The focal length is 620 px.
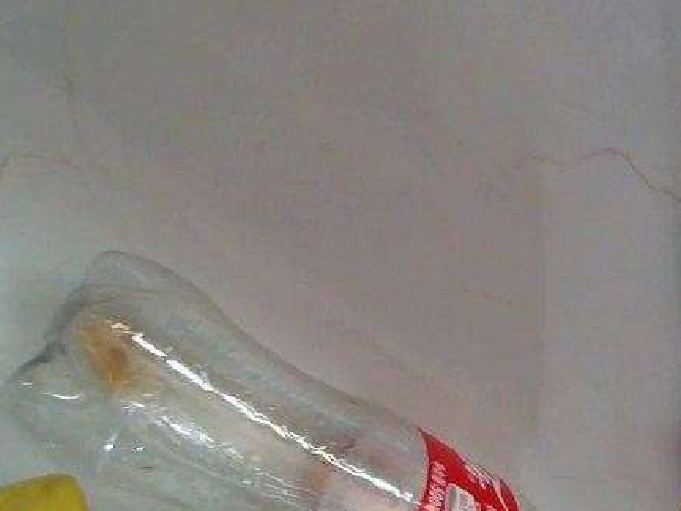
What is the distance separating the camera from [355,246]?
0.250 m

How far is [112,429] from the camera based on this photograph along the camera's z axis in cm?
16.2

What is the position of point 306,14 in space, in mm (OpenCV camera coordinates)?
(-13, -95, 250)

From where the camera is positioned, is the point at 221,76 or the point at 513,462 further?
the point at 513,462

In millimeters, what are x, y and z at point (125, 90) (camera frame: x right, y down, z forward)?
(-74, -57, 219)

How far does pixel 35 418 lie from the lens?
0.527 ft

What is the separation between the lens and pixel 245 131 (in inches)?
9.26

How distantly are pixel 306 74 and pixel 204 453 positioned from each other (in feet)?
0.489

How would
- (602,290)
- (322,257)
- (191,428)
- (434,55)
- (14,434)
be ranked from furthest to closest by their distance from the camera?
(602,290) → (434,55) → (322,257) → (14,434) → (191,428)

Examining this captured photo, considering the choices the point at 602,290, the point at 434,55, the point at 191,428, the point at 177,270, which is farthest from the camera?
the point at 602,290

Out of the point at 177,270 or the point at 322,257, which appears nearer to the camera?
the point at 177,270

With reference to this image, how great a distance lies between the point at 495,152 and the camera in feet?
0.930

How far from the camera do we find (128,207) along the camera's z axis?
216 mm

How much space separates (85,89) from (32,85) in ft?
0.052

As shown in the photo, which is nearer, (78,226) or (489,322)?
(78,226)

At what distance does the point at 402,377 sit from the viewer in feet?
0.836

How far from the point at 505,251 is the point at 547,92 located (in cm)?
8.4

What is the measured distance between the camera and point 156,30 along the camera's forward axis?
225 mm

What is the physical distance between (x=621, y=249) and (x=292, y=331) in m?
0.184

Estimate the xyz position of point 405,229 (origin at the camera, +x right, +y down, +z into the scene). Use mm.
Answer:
(28, -11, 261)

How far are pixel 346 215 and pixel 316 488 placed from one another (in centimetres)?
10.9

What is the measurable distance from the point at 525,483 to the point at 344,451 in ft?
0.427

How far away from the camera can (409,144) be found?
264mm
